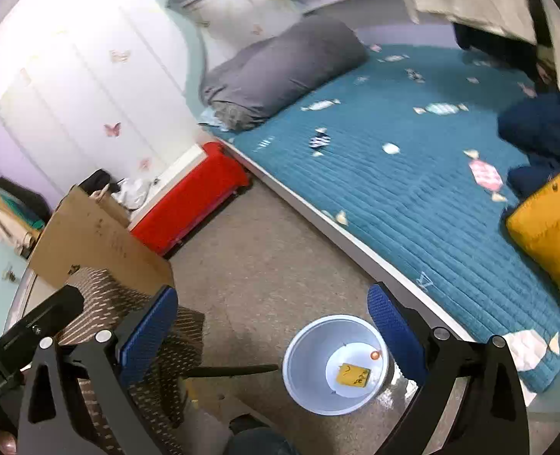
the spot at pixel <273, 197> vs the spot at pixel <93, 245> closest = spot at pixel <93, 245>
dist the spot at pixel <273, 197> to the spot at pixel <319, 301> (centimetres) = 70.2
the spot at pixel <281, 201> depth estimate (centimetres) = 130.2
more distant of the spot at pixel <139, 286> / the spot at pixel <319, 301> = spot at pixel <139, 286>
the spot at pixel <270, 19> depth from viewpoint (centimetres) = 125.4
